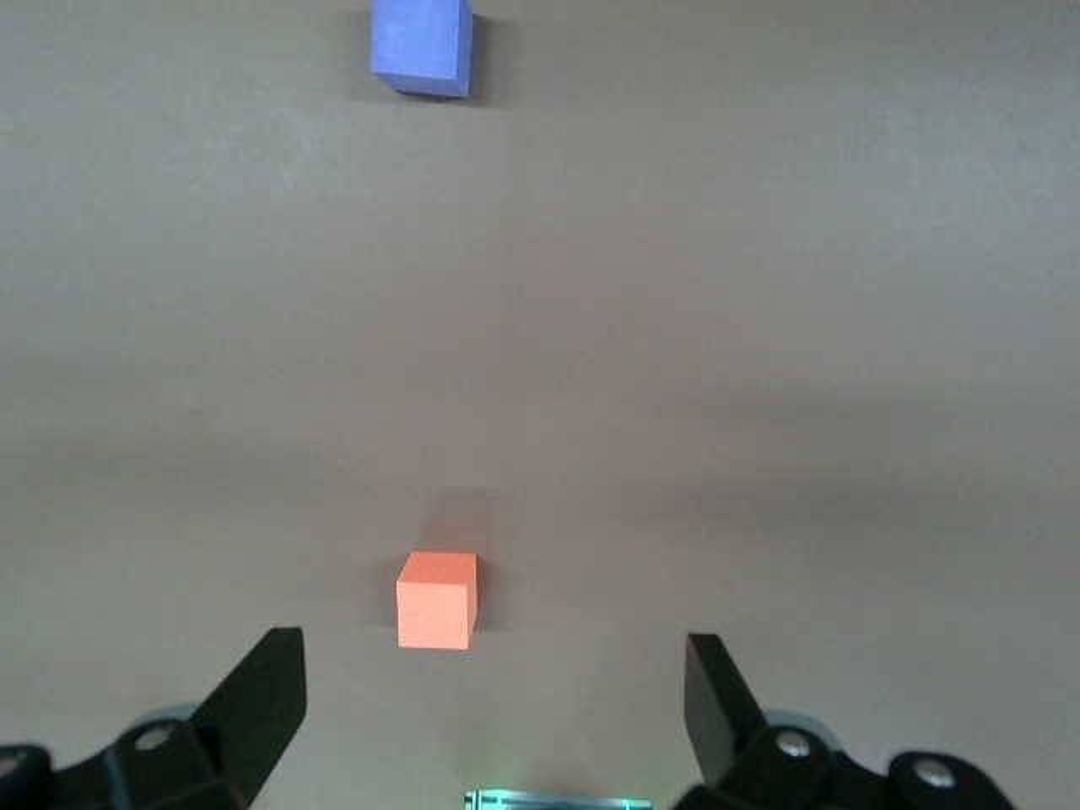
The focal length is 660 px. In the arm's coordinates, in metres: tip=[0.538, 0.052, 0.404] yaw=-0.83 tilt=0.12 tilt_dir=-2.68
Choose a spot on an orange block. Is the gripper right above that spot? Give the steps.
Orange block: at (436, 583)
Going straight down, the gripper lands at: (542, 368)
Offset right in the image: about -0.091 m
Offset up in the image: about -0.177 m
Image right, in the arm's axes = (cos(yaw), sin(yaw)) = (cos(-0.83), sin(-0.83)) = (0.675, -0.738)
Image up, in the arm's axes = (-sin(yaw), cos(yaw)) = (0.738, 0.675)
Move = offset right * image right + offset up * image up = -0.091 * (0.675, -0.738) + (-0.177) * (0.738, 0.675) = (-0.192, -0.052) m
Goal = tip + move = (0.538, 0.052) + (-0.192, -0.052) = (0.346, 0.000) m
Length of the move = sqrt((-0.192)^2 + (-0.052)^2) = 0.199 m
Lined up (within 0.02 m)? 0.199 >= 0.02, so no
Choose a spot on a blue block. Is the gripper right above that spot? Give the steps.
Blue block: at (422, 37)
Going straight down, the gripper lands at: (542, 368)
Offset right in the image: about -0.077 m
Offset up in the image: about 0.239 m
Image right, in the arm's axes = (cos(yaw), sin(yaw)) = (cos(-0.83), sin(-0.83)) = (0.675, -0.738)
Image up, in the arm's axes = (-sin(yaw), cos(yaw)) = (0.738, 0.675)
Move = offset right * image right + offset up * image up = -0.077 * (0.675, -0.738) + 0.239 * (0.738, 0.675) = (0.124, 0.218) m
Goal = tip + move = (0.538, 0.052) + (0.124, 0.218) = (0.662, 0.270) m
Length of the move = sqrt(0.124^2 + 0.218^2) = 0.251 m
Lined up (within 0.02 m)? 0.251 >= 0.02, so no
